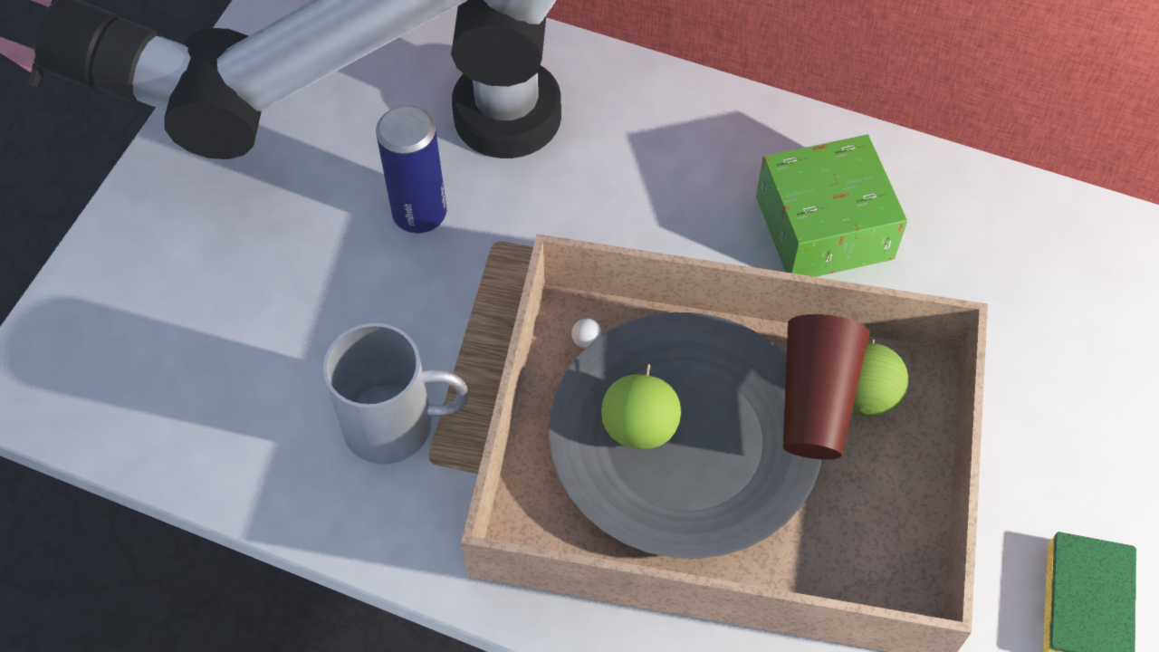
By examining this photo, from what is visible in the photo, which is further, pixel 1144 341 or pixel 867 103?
pixel 867 103

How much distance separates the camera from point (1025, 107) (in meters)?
1.549

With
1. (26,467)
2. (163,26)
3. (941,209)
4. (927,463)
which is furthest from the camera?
(163,26)

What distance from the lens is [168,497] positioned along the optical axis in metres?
1.239

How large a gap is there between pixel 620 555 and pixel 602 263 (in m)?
0.264

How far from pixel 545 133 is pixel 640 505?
40.2cm

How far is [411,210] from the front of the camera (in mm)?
1341

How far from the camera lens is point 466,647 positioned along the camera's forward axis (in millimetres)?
2143

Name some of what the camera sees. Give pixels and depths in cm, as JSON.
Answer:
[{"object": "plate", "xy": [711, 448], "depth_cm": 124.9}, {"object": "bulb", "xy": [586, 332], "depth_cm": 128.6}]

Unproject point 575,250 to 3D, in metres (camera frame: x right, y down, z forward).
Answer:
(-0.004, -0.068, 1.284)

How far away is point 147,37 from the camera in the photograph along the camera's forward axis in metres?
1.318

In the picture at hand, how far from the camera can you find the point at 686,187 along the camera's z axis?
140.6 cm

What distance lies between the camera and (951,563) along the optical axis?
118.7cm

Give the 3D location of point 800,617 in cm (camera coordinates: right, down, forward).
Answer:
(17.5, 23.0, 113.6)

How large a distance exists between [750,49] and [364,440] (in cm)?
70.3

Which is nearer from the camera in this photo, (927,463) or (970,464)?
(970,464)

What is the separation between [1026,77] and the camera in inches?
59.57

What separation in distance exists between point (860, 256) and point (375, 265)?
1.498 ft
